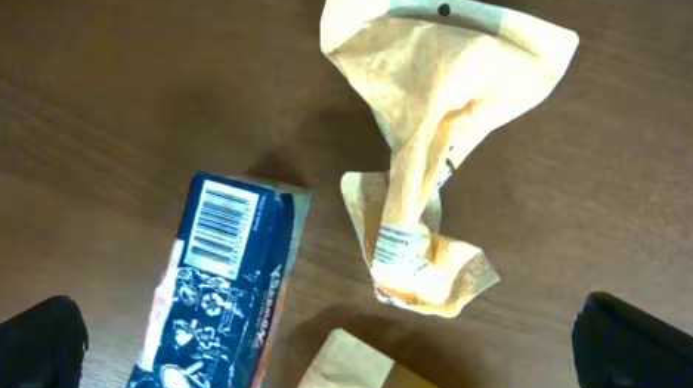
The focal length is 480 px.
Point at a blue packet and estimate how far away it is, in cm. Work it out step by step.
Position in the image: (197, 378)
Edge pixels: (157, 288), (276, 320)
Size in the image = sqrt((276 - 157)^2 + (320 - 288)^2) = 123 px
Physical size: about 6.6 cm
Depth = focal length * physical size / size in the image = 480 * 6.6 / 123 = 25.8 cm
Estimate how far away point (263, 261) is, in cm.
24.6
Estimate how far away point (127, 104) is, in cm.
34.2
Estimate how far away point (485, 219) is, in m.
0.303
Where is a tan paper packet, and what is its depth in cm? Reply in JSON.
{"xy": [452, 62], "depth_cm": 26.4}
